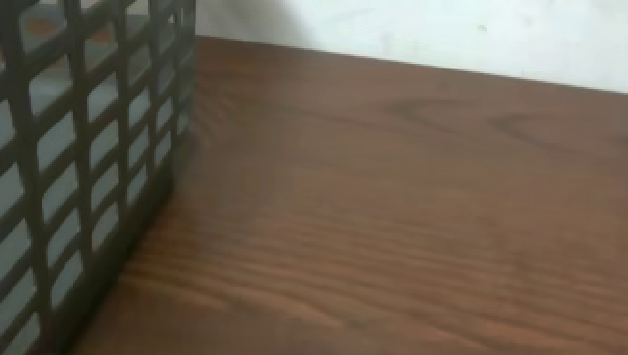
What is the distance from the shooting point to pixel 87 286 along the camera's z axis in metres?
0.29

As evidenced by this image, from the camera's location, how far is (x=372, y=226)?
1.270 ft

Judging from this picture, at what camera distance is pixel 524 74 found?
0.58 meters

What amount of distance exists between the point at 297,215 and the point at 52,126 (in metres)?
0.19

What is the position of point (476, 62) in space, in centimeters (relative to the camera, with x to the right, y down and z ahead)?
(15.5, -10.9, 58.2)

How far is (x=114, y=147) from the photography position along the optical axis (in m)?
0.28

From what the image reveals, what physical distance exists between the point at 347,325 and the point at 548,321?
4.24 inches

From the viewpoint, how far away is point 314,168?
43.9 cm

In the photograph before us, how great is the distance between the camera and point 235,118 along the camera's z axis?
0.49 meters

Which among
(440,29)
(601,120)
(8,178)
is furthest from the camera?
(440,29)

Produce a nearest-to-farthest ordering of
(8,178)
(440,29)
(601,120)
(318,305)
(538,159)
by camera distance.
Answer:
(8,178) → (318,305) → (538,159) → (601,120) → (440,29)

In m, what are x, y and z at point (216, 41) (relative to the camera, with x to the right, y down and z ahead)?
(-0.093, -0.132, 0.615)

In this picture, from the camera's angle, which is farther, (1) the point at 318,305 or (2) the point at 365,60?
(2) the point at 365,60

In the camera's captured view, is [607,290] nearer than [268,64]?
Yes

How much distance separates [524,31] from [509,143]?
13.9 cm

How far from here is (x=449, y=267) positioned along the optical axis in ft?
1.18

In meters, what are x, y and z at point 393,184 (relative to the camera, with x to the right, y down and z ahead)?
(0.055, 0.005, 0.427)

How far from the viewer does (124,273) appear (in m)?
0.35

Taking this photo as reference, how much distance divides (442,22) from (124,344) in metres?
0.40

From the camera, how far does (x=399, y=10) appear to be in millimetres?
573

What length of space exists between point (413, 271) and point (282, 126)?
178 millimetres

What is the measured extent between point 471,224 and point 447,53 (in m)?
0.24

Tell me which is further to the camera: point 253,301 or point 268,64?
point 268,64
